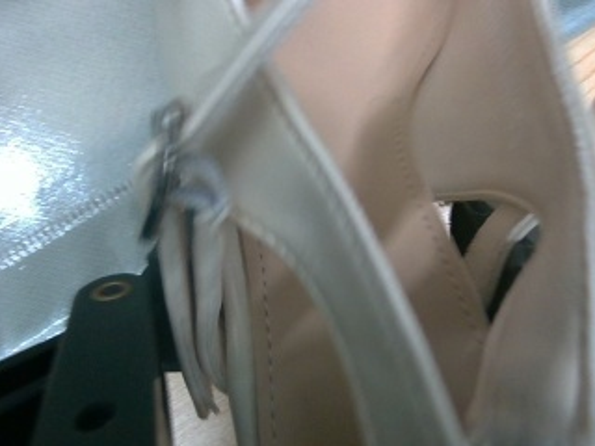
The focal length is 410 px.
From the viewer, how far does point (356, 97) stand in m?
0.10

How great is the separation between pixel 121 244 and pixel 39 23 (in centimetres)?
5.3

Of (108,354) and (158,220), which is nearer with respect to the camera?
(108,354)

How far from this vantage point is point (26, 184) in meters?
0.10

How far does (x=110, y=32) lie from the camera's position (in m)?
0.10

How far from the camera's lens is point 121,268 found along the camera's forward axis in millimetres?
96

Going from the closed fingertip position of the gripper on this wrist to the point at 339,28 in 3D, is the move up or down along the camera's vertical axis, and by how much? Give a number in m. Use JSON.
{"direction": "up", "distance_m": 0.044}

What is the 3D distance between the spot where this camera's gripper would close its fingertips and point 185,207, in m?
0.04

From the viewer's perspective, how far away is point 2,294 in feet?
0.31

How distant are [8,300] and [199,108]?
6.2 centimetres

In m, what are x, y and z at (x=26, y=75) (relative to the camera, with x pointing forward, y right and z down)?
(0.096, -0.062, -0.034)

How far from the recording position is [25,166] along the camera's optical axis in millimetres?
97

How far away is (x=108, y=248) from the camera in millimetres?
97

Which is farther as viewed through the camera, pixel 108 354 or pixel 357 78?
pixel 357 78

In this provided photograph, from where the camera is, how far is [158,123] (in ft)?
0.32

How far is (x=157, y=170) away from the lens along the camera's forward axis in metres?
0.10

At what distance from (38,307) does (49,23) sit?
65 millimetres

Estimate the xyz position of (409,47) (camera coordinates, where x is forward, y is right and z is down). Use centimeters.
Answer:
(9.9, 2.8, -4.4)

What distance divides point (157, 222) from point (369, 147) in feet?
0.18

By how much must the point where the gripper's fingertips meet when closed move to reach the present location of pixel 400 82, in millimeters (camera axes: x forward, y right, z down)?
(-7, 15, -31)

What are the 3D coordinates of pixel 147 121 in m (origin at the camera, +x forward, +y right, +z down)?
(0.098, -0.035, -0.024)

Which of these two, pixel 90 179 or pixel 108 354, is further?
pixel 90 179
